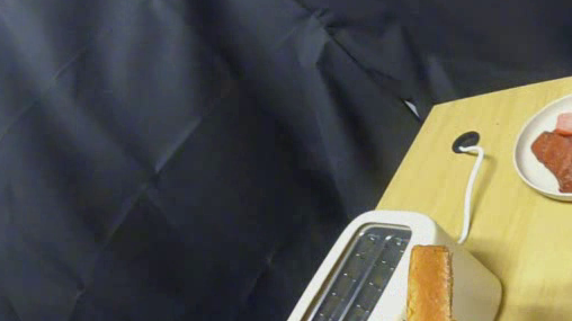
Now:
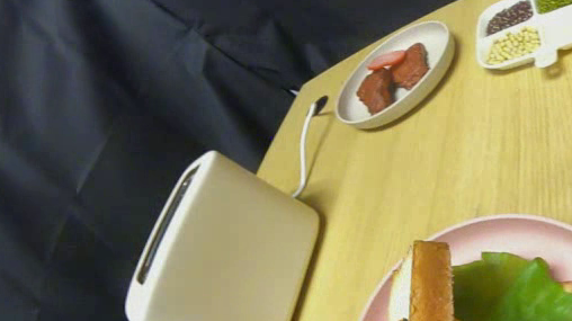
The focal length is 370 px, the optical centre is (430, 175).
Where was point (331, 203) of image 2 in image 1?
[509, 269]
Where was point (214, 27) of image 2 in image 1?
[338, 19]
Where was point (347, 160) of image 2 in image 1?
[525, 225]
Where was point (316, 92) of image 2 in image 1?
[460, 123]
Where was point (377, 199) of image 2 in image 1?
out of view
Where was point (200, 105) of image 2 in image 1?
[309, 99]
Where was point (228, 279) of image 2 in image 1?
out of view
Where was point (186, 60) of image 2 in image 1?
[300, 48]
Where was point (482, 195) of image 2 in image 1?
out of view
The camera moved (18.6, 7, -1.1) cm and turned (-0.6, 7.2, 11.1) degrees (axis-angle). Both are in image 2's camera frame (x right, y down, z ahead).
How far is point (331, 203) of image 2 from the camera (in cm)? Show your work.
In image 1: (509, 269)
Lens distortion: too large to triangulate
Depth by eye ≈ 44.2 cm
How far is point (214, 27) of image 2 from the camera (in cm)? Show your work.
In image 1: (338, 19)
Lens distortion: too large to triangulate
Depth by eye ≈ 89.1 cm
